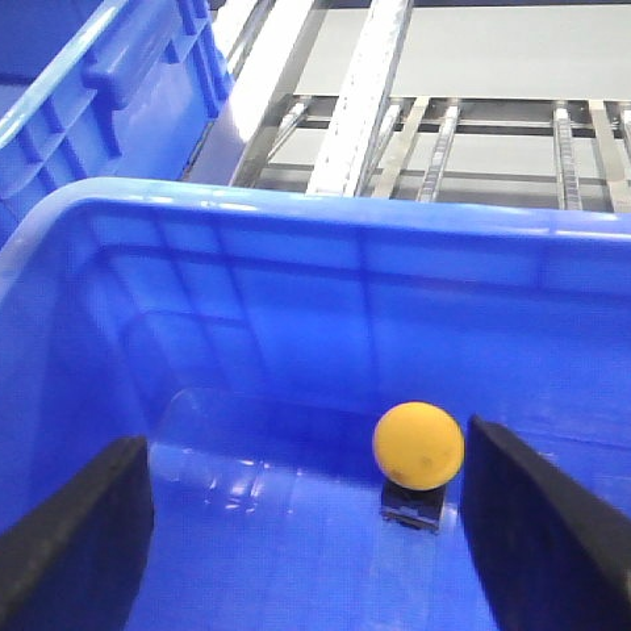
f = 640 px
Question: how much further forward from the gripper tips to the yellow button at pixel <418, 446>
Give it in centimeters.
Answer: 13.6 cm more.

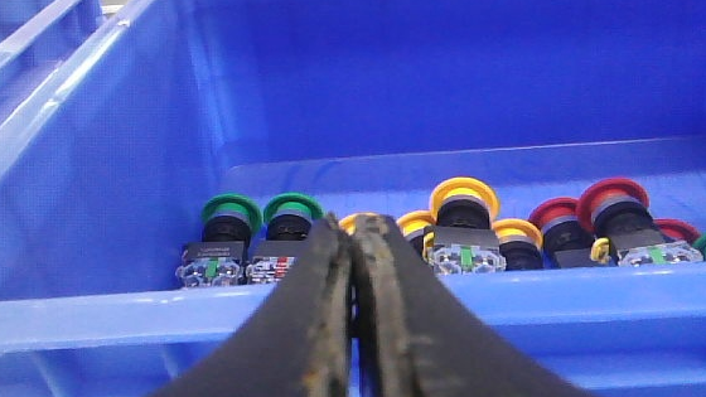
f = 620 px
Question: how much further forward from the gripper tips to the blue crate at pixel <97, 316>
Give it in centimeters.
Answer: 2.0 cm more.

